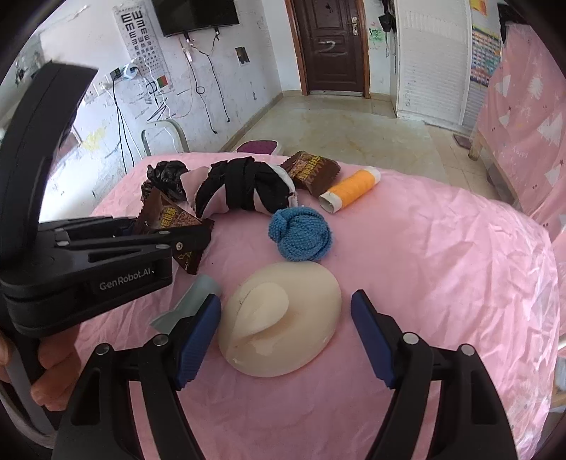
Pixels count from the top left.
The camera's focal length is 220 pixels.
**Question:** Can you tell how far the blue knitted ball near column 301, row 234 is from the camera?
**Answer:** 12.4 centimeters

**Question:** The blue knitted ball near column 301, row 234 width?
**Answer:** 3.8 centimeters

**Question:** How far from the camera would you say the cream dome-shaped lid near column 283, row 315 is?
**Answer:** 10.1 centimeters

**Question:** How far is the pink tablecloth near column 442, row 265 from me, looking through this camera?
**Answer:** 11.2 centimeters

